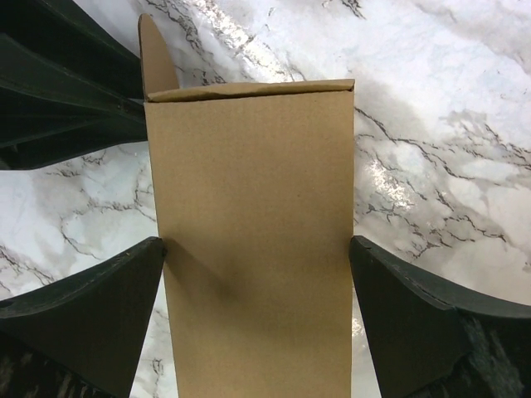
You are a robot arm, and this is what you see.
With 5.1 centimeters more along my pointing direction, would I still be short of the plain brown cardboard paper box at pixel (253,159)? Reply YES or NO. NO.
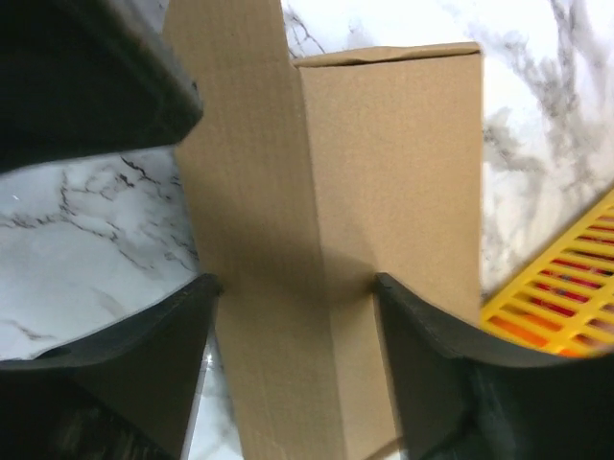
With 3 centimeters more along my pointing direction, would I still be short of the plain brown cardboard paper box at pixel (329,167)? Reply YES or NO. NO.
